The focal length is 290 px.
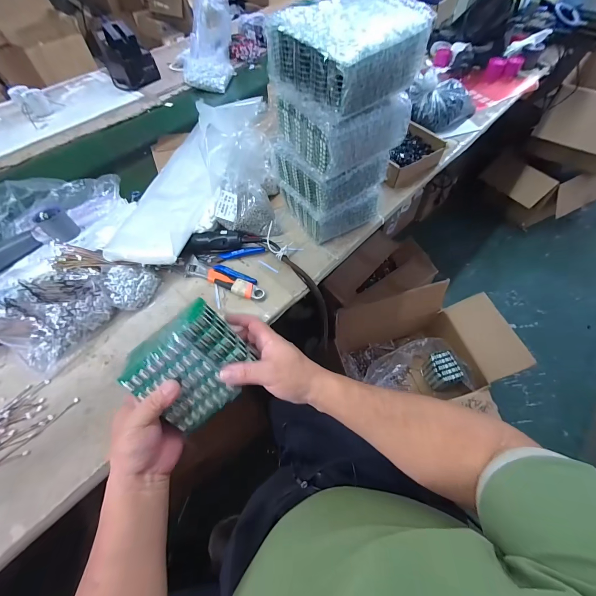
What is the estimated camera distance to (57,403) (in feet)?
1.43

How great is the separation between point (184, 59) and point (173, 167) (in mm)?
694

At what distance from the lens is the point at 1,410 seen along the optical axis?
424 mm

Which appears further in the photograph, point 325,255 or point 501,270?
point 501,270

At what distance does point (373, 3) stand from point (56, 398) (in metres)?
0.70

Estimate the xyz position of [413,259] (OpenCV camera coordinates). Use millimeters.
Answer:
(475, -158, 1185)

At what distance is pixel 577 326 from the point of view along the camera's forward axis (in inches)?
47.45

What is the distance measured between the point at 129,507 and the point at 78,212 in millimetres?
602

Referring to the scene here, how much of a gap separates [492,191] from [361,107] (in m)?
1.42

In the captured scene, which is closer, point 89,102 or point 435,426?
point 435,426

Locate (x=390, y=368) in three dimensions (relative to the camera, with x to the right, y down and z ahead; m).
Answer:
(0.359, 0.272, 1.117)

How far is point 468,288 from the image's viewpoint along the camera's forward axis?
4.393 feet

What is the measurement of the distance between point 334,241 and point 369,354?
702 millimetres

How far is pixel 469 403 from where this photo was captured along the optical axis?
89.2cm

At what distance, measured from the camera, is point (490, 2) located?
0.91 m

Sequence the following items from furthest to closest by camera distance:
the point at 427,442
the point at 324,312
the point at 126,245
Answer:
the point at 324,312, the point at 126,245, the point at 427,442

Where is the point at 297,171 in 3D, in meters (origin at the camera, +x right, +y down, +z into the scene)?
(-0.001, -0.219, 0.498)

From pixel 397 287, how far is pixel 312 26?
933mm

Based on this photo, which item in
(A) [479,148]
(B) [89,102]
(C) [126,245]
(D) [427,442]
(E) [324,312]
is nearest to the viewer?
(D) [427,442]

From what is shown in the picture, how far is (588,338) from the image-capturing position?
1177mm

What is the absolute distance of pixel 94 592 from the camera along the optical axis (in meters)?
0.27

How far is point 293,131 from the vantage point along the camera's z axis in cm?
46.1

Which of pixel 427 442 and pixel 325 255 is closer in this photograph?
pixel 427 442
